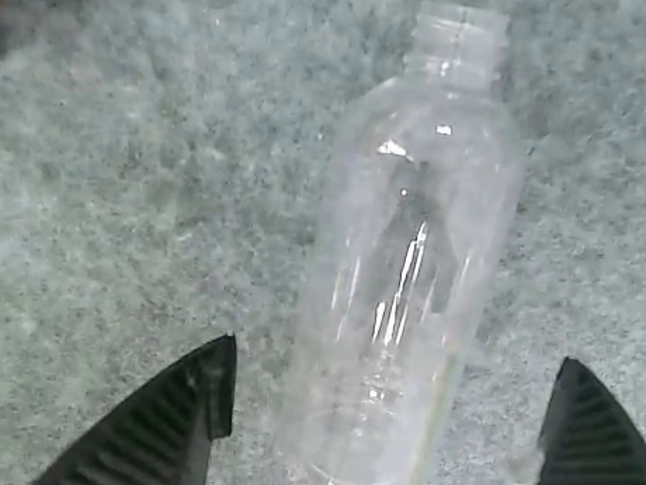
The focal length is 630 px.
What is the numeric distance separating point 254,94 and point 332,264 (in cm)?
5.0

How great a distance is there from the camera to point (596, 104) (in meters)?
0.162

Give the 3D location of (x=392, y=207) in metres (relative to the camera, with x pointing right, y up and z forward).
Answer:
(0.018, 0.009, 0.169)

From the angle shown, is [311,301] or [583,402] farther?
[311,301]

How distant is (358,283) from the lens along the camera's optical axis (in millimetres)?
176

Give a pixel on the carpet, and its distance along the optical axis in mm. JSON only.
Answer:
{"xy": [125, 200], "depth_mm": 164}

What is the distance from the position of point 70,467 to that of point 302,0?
111 millimetres

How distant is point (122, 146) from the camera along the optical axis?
159mm

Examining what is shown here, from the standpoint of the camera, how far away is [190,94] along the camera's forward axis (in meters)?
0.155

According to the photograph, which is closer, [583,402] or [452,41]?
[583,402]

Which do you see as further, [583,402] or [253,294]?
[253,294]

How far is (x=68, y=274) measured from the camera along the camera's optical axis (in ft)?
0.558

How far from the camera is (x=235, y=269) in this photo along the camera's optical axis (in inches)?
6.79

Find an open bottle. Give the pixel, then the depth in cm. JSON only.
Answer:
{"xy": [413, 273], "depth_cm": 17.6}

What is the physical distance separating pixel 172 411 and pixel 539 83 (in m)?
0.116

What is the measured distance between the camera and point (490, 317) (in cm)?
18.2

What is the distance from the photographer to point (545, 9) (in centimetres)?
15.3

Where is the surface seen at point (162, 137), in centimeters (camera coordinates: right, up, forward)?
(-4.0, 2.6, 15.8)

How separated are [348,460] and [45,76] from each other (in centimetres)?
13.7
